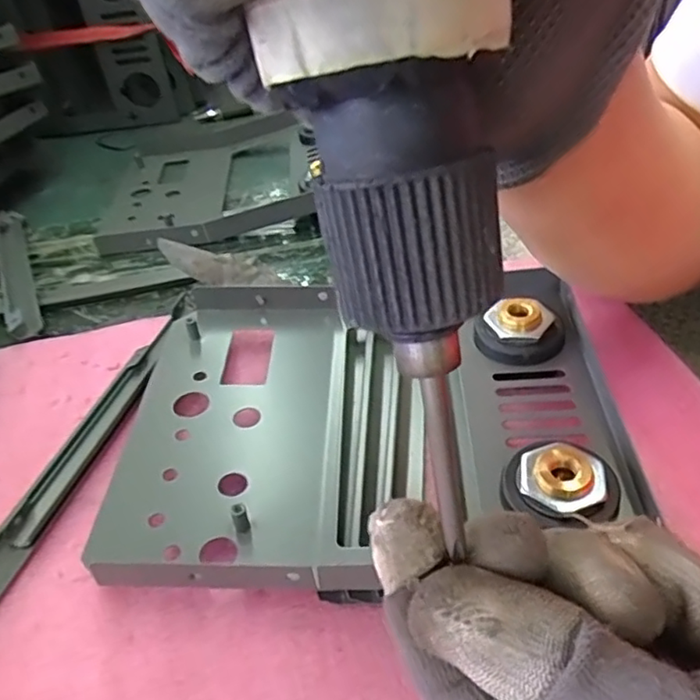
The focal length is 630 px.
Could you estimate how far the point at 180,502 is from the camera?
229 mm

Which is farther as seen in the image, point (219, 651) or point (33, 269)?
point (33, 269)

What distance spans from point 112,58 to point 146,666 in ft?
1.733

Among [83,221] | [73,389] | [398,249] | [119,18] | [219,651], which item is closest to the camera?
[398,249]

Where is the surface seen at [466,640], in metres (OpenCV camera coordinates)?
(0.024, 0.059, 0.128)

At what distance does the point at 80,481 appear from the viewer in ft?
0.837

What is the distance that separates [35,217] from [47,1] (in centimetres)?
21.5

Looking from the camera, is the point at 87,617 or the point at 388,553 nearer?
the point at 388,553

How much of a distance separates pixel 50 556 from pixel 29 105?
0.385 metres

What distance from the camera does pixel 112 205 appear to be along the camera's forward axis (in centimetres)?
47.1

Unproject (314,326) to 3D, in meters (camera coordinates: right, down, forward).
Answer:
(-0.018, -0.012, 0.317)

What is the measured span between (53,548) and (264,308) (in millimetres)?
143

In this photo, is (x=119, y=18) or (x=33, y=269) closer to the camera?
(x=33, y=269)

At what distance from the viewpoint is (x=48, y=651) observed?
0.207m

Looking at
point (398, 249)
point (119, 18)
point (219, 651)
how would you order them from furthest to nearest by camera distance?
point (119, 18) → point (219, 651) → point (398, 249)

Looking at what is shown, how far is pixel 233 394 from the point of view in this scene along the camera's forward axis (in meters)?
0.274

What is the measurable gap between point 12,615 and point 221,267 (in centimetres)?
19.4

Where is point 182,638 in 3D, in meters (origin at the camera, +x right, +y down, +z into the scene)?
(-0.055, 0.096, 0.206)

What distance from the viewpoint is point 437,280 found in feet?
0.339

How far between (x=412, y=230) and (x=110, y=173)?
48.8 cm

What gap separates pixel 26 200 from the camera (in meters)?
0.496

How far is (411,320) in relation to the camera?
0.348ft

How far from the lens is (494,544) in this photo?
13.9 centimetres
